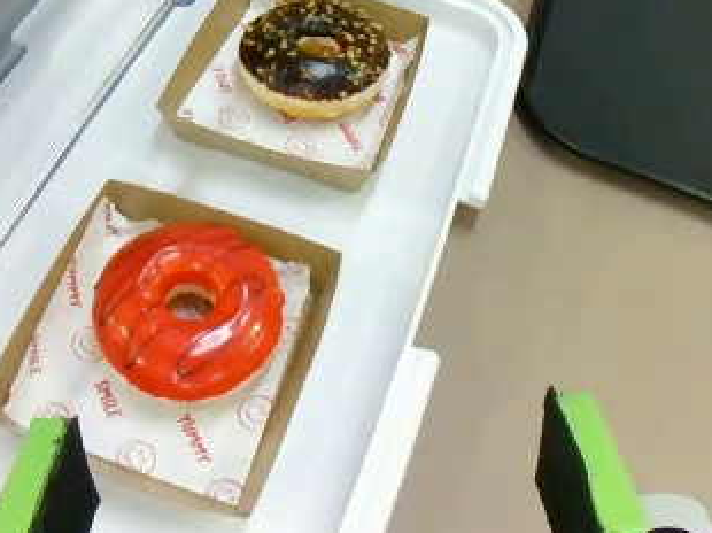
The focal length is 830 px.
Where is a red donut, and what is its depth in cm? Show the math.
Location: (187, 357)
Endpoints: (124, 245), (252, 374)
Size in the image = sqrt((252 - 124)^2 + (374 - 245)^2) = 182 px
True size ≈ 8.8 cm
Depth = focal length * true size / size in the image = 830 * 8.8 / 182 = 40.1 cm
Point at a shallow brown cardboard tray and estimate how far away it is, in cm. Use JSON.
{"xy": [136, 201], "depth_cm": 43.2}
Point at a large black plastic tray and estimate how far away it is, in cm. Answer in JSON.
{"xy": [676, 67], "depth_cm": 56.4}
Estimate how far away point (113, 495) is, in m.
0.36
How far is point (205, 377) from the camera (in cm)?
36.7
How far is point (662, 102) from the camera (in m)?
0.54
